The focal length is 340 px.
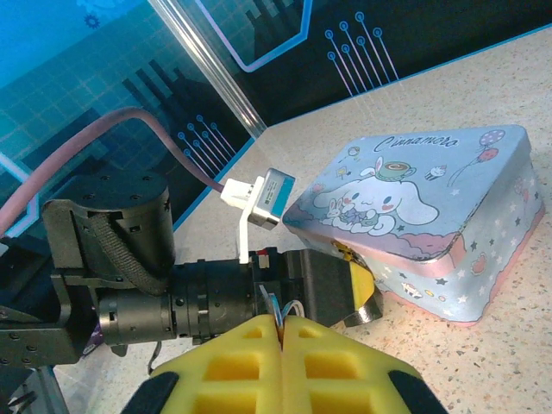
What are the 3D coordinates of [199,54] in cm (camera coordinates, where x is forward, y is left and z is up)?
(85.5, 19.7, 39.6)

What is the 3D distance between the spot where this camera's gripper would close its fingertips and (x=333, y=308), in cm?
14.7

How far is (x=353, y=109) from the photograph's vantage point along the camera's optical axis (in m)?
0.644

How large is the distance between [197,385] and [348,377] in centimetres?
3.2

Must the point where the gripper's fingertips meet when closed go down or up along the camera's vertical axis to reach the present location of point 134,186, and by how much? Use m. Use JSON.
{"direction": "up", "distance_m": 0.049}

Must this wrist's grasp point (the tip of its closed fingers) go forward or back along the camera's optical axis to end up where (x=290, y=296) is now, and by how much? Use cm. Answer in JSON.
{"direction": "forward", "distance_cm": 13.4}

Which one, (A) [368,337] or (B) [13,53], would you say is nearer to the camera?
(A) [368,337]

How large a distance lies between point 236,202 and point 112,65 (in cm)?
65.4

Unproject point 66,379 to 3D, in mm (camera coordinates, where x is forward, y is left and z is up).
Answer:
(528, 333, -267)

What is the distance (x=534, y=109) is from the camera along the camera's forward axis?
34.7 cm

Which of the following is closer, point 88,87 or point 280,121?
point 88,87

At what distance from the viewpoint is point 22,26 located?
64.2 cm

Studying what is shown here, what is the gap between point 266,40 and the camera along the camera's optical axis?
762mm

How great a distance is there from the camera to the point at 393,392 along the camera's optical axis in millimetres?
57

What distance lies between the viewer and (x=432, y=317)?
24.8cm

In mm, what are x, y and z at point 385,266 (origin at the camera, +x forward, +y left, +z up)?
(232, -75, -38)

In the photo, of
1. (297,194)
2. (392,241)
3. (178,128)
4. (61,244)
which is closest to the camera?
(61,244)

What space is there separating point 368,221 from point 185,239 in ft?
1.620

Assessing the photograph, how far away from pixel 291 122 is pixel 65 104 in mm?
487

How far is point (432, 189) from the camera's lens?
0.236m

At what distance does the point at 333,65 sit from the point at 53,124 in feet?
1.920

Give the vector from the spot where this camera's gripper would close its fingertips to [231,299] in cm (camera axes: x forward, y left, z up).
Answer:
(12.5, 3.1, -2.3)

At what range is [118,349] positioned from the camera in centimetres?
23.4

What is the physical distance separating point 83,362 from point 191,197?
43.5 cm

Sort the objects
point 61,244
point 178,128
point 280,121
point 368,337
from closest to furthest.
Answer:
point 61,244 < point 368,337 < point 178,128 < point 280,121

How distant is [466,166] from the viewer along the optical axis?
23.1cm
